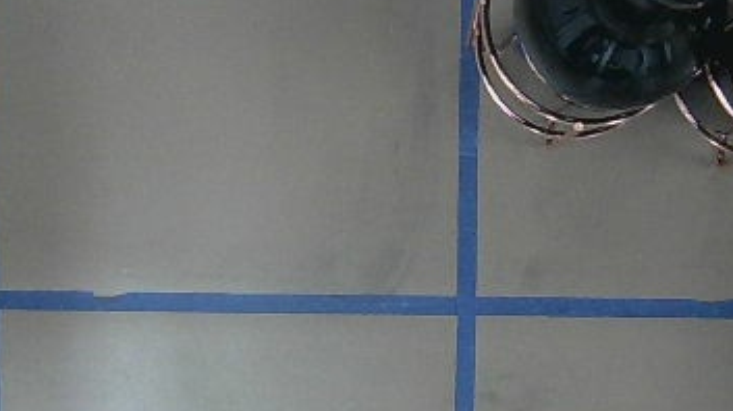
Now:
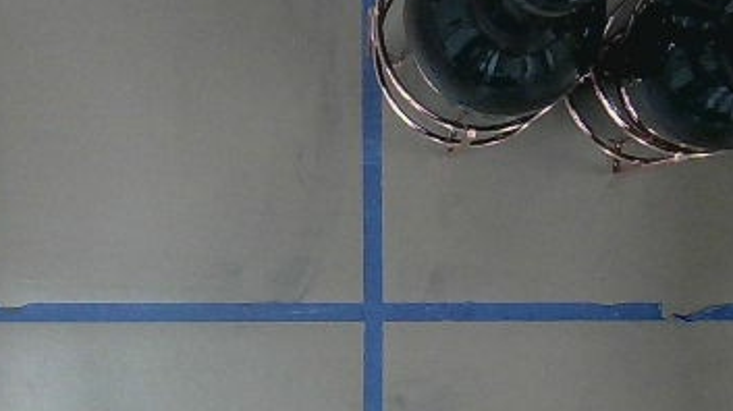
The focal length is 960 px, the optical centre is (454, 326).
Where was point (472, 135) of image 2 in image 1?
[579, 128]
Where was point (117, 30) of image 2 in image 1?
[215, 19]
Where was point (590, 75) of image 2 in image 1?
[706, 66]
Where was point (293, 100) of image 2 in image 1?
[389, 90]
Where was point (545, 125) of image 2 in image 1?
[649, 116]
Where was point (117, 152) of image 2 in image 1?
[213, 142]
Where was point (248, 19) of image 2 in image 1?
[345, 7]
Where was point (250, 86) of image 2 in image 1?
[346, 75]
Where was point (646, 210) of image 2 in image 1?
out of view
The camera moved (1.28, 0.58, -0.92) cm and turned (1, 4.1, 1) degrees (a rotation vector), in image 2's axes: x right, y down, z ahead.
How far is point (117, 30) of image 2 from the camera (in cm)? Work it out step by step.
Same point in image 1: (215, 19)
Lens distortion: small
Corrected for the turn = (215, 19) rotated by (-1, -4.1, -1) degrees = (137, 36)
Parallax in x = 137 - 117 = 20 px
Pixels from centre = 137 - 454 = -317 px
Depth = (focal length * move right - pixels from centre * move ahead) / parallax = (960 * 1.28 - (-317) * (-0.92)) / 20 = (1228.8 - 291.64) / 20 = 937.16 / 20 = 46.9 cm
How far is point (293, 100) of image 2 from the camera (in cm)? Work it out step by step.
Same point in image 1: (389, 90)
Lens distortion: small
Corrected for the turn = (389, 90) rotated by (-1, -4.1, -1) degrees = (316, 108)
Parallax in x = 316 - 293 = 23 px
Pixels from centre = 316 - 454 = -138 px
Depth = (focal length * move right - pixels from centre * move ahead) / parallax = (960 * 1.28 - (-138) * (-0.92)) / 23 = (1228.8 - 126.96) / 23 = 1101.84 / 23 = 47.9 cm
